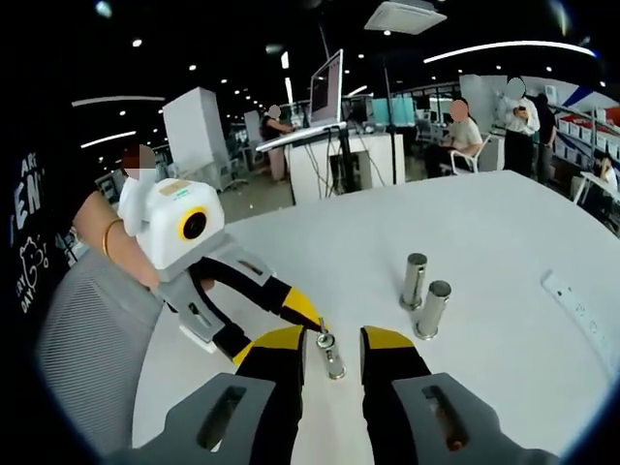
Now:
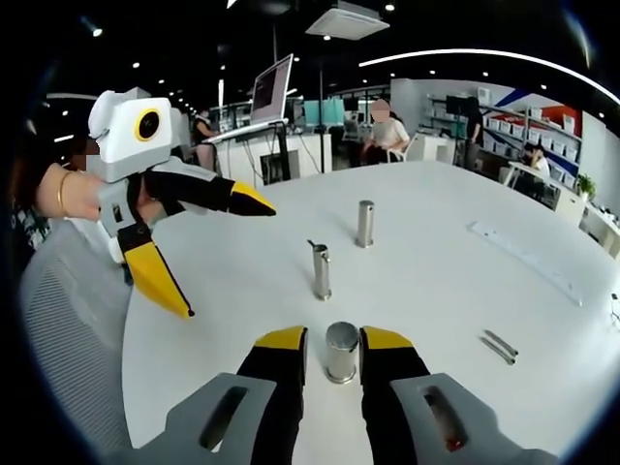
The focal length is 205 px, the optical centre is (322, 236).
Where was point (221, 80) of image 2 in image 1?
[287, 78]
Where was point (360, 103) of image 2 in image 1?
[432, 101]
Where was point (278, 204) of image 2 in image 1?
[326, 228]
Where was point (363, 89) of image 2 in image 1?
[433, 86]
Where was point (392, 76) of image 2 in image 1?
[460, 72]
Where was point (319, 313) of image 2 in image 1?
[322, 394]
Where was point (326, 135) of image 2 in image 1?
[398, 135]
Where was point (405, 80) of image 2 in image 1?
[473, 77]
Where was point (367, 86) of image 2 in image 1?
[437, 83]
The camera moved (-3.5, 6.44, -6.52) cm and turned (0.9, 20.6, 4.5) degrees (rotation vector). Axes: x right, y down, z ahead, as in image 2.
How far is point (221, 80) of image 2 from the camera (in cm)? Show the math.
Same point in image 1: (287, 78)
Lens distortion: too large to triangulate
Estimated depth ≈ 346.4 cm
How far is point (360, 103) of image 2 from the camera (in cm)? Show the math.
Same point in image 1: (432, 101)
Lens distortion: too large to triangulate
Estimated depth ≈ 459.5 cm
